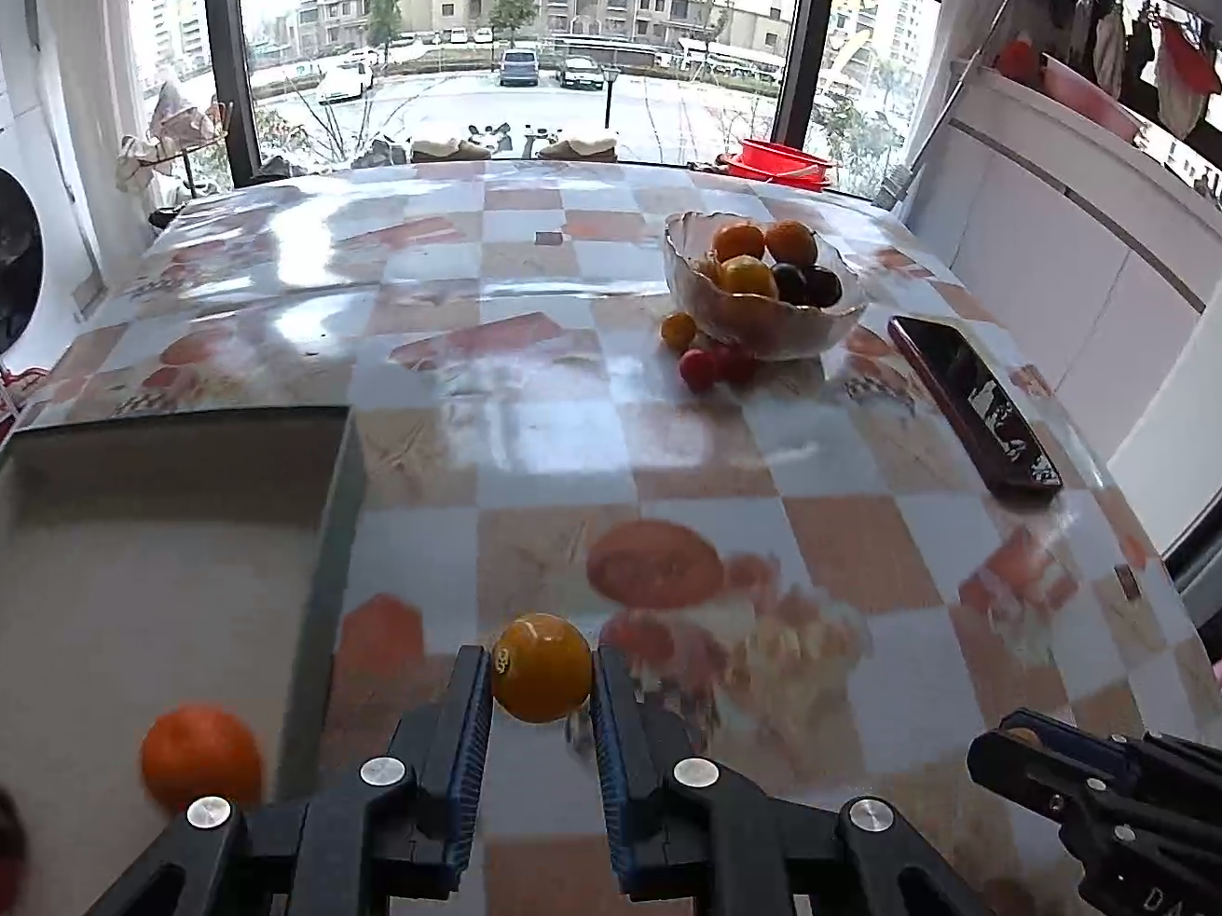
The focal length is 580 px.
If the photo were read like a map with north at the top, which of the dark phone or the round yellow-orange fruit located at (542,666) would be further south?
The round yellow-orange fruit

If you cut out the dark phone and the round yellow-orange fruit located at (542,666) and pasted them in a row keeping their left-to-right order, which would be leftmost, the round yellow-orange fruit located at (542,666) or the dark phone?
The round yellow-orange fruit

Turn the image a quarter turn anticlockwise: which of the dark phone or the round yellow-orange fruit located at (542,666) is then nearer the right-hand edge?
The round yellow-orange fruit

If the dark phone and the round yellow-orange fruit located at (542,666) swapped places, would the dark phone look smaller to the camera afterward?
No

From the viewpoint of someone looking back toward the camera, is the dark phone on their left or right?
Left

If the wrist turned the camera away from the grey tray located at (99,548), would it be turning right or left?
Right

